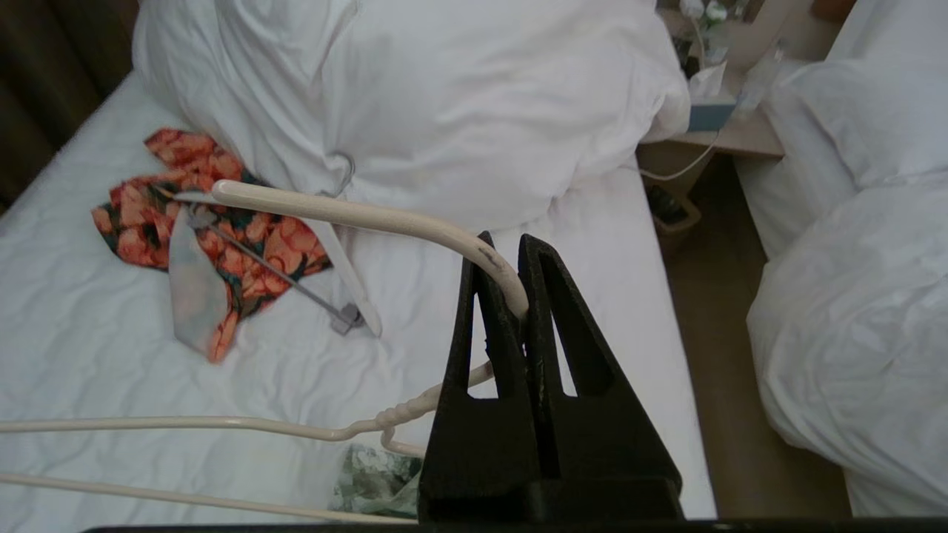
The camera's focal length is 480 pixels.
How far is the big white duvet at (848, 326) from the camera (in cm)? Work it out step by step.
True size ≈ 57.5 cm
Edge pixels: (848, 201), (848, 480)
Apparent size = 480 - 201 = 279 px
Distance from the camera = focal length × true size / apparent size = 480 × 57.5 / 279 = 98.9 cm
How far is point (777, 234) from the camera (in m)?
1.285
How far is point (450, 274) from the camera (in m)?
0.844
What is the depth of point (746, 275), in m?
1.677
